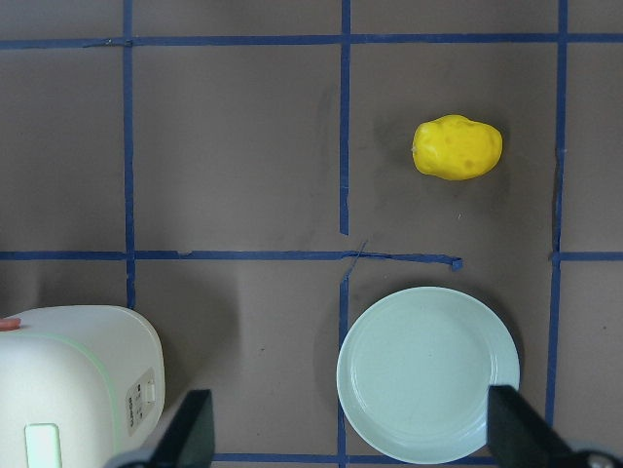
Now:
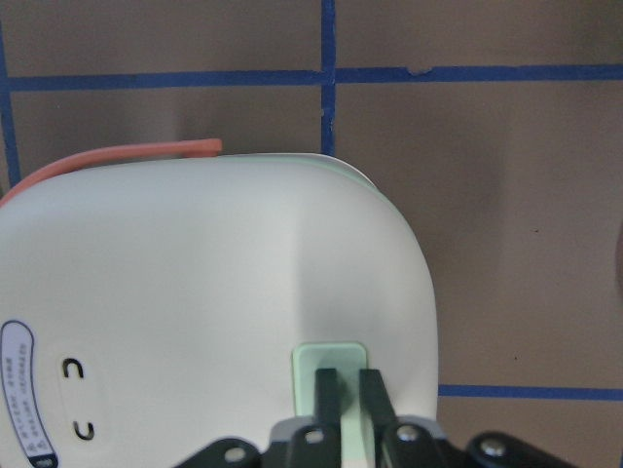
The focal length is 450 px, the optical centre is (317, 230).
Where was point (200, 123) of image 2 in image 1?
[53, 281]
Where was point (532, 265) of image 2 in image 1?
[262, 371]
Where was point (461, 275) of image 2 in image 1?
[219, 377]
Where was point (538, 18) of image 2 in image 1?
[250, 224]
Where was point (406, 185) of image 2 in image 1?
[180, 320]
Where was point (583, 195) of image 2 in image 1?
[288, 327]
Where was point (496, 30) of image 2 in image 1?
[227, 231]
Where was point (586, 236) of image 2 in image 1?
[293, 352]
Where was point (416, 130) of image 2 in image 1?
[184, 287]
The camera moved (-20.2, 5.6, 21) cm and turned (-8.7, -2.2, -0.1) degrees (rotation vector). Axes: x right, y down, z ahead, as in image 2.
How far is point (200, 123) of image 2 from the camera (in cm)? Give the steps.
Same point in image 1: (53, 281)
Lens distortion: small
Without the rotation = (53, 281) rotated by (8.7, 2.2, 0.1) degrees = (77, 212)
Disparity in x = 77 - 200 = -123 px
Pixels from centre = 77 - 317 = -240 px
Depth = (focal length * move right - pixels from centre * move ahead) / disparity = (450 * (-20.2) - (-240) * 21) / (-123) = (-9090 - (-5040)) / (-123) = -4050 / (-123) = 32.9 cm
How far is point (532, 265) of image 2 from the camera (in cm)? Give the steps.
Same point in image 1: (262, 371)
Lens distortion: small
Without the rotation = (262, 371) rotated by (8.7, 2.2, 0.1) degrees = (281, 298)
Disparity in x = 281 - 532 = -251 px
Pixels from centre = 281 - 317 = -36 px
Depth = (focal length * move right - pixels from centre * move ahead) / disparity = (450 * (-20.2) - (-36) * 21) / (-251) = (-9090 - (-756)) / (-251) = -8334 / (-251) = 33.2 cm
